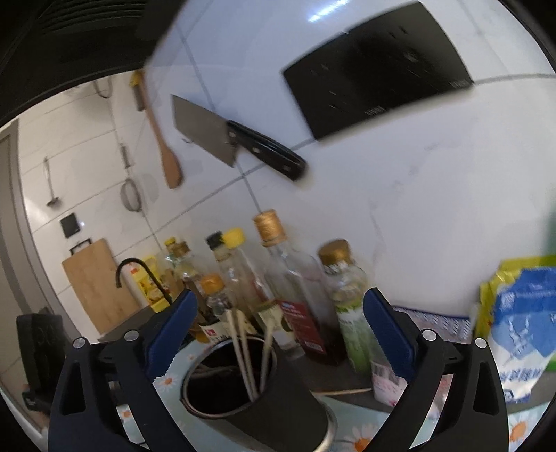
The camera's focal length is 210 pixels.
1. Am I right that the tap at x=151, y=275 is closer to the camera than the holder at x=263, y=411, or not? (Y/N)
N
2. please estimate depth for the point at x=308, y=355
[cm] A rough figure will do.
I'd say 32 centimetres.
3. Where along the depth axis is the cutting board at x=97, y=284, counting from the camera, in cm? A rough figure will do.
The depth is 66 centimetres.
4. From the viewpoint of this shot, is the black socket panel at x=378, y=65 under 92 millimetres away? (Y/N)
N
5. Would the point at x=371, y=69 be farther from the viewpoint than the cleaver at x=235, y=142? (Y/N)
N
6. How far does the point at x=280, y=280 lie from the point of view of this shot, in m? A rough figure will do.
That's 0.26 metres.
